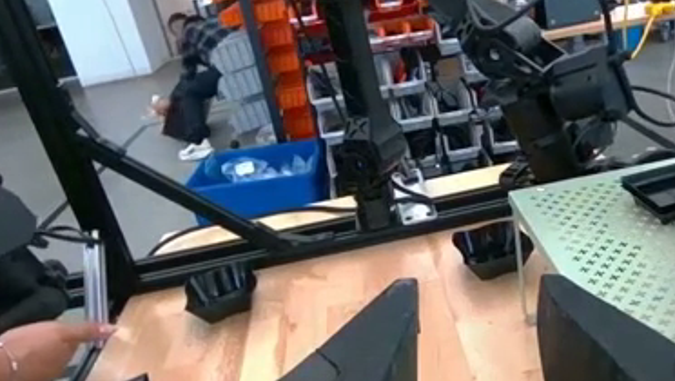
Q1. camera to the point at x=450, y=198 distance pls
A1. 855 mm

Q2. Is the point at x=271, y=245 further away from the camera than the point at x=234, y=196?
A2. No

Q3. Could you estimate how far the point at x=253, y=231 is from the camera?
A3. 815 mm

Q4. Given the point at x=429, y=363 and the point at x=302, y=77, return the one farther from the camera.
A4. The point at x=302, y=77

